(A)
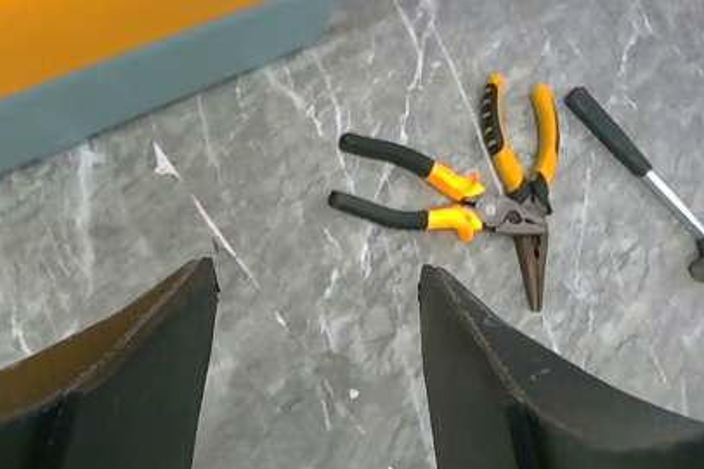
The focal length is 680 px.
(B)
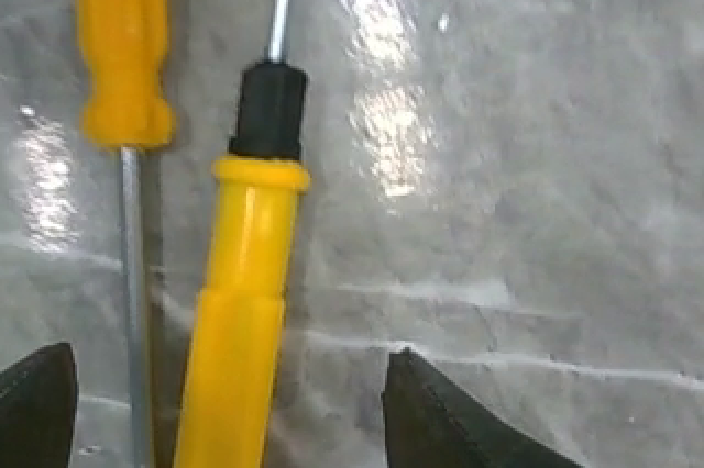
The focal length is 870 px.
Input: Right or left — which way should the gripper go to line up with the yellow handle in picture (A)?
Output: right
